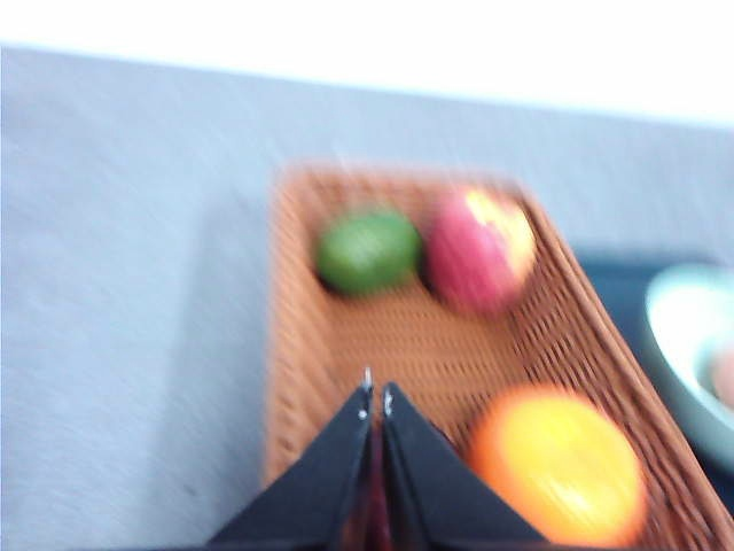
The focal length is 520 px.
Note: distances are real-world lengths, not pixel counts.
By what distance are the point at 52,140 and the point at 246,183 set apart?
0.182 metres

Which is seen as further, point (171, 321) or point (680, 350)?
point (680, 350)

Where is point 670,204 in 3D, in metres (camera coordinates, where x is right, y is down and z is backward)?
(0.312, -0.076, -0.567)

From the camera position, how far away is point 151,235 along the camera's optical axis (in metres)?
0.401

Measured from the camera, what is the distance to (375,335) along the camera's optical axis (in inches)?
13.52

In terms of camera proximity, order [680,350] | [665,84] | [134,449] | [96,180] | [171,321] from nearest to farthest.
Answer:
[134,449] → [171,321] → [680,350] → [96,180] → [665,84]

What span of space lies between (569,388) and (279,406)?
0.175 m

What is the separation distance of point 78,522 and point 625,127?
0.727 m

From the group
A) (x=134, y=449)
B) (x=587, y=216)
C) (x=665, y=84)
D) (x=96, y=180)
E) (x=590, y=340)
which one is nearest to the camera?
(x=134, y=449)

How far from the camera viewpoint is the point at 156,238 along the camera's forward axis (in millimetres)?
400

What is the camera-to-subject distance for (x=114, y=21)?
0.604 metres

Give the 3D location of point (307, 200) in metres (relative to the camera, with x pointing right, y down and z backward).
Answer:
(-0.054, -0.054, -0.378)

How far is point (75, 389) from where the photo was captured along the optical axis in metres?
0.294

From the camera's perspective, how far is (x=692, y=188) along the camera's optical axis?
60.1 centimetres

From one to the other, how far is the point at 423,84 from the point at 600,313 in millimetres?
473

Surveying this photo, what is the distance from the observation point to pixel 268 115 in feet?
1.909

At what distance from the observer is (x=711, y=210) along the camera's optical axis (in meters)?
0.569

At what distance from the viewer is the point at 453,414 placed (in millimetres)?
307

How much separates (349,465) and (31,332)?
1.017 feet

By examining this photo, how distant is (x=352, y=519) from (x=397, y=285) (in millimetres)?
272

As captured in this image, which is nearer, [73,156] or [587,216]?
[73,156]

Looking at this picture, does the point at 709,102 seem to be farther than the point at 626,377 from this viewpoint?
Yes

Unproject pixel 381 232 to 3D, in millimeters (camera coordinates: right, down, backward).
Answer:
(0, -28, -339)
